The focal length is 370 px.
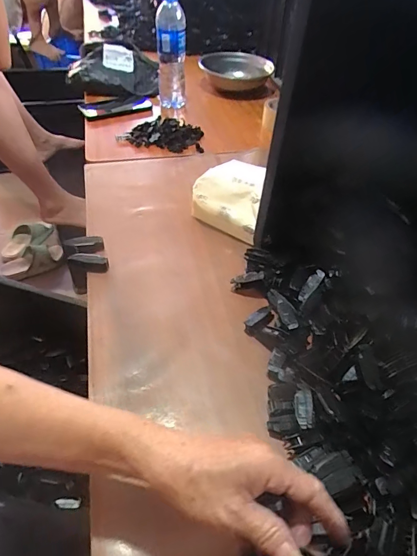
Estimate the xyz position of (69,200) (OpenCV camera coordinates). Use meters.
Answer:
(-0.380, -0.211, 1.026)

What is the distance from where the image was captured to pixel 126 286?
1.727 ft

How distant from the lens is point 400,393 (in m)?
0.381

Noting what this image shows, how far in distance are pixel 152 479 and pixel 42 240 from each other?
1394 millimetres

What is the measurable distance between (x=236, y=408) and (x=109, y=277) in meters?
0.253

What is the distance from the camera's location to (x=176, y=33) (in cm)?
86.8

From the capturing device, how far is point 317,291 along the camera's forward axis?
491 mm

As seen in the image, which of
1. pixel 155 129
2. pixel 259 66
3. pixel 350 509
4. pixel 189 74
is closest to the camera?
pixel 350 509

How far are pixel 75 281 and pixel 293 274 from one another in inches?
36.54

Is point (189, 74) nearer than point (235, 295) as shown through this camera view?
No

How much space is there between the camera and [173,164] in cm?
77.6

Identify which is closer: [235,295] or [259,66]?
[235,295]

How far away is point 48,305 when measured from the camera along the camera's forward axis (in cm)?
91.9

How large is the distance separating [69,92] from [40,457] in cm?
164.7

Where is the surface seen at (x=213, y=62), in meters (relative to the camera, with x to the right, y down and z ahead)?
(0.014, -0.634, 1.101)

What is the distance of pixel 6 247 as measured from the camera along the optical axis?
4.798ft

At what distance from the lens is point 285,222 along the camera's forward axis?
20.97 inches

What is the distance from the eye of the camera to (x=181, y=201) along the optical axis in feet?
2.186

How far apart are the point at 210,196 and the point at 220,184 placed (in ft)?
0.081

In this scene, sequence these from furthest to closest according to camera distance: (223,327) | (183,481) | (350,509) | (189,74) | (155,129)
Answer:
(189,74)
(155,129)
(223,327)
(350,509)
(183,481)

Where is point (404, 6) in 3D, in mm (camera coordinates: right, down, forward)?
(190, -263, 363)

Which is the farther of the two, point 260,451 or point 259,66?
point 259,66

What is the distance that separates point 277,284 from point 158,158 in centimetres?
41.9
